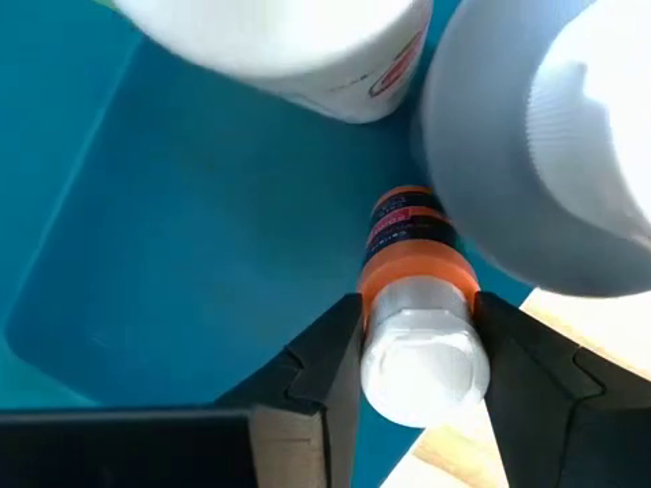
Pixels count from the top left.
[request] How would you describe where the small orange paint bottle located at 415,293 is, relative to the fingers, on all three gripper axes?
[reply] 0.4 cm to the left / 1.1 cm up / 0.9 cm back
